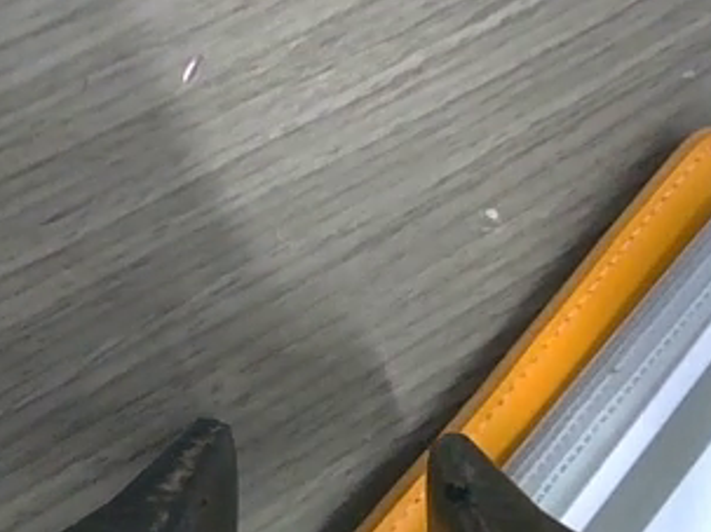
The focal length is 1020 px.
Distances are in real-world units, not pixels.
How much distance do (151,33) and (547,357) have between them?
3.16 inches

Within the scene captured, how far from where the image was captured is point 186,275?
0.143m

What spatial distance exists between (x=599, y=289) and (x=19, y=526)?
0.097 metres

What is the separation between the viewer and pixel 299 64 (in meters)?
0.145

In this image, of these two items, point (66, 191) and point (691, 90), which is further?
point (691, 90)

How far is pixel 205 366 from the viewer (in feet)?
0.483

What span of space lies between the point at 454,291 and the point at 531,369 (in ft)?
0.059

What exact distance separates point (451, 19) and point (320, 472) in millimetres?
72

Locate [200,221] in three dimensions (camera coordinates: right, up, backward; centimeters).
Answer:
(-2.2, 0.6, -14.3)

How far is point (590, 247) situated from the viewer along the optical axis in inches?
6.83

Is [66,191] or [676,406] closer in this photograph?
[66,191]

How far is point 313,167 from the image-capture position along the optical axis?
0.149 metres

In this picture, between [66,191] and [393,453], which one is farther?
[393,453]

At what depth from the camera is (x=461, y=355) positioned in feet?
0.545

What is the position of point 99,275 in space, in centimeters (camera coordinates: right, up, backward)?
(-3.5, -0.1, -13.8)

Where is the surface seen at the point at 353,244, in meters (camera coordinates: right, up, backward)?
(0.000, 0.003, -0.154)

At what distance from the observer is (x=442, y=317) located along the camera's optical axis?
163 millimetres

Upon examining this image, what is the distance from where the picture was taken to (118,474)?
144mm

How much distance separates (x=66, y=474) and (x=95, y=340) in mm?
20

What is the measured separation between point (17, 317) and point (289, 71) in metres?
0.050

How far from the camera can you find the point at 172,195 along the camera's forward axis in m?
0.140
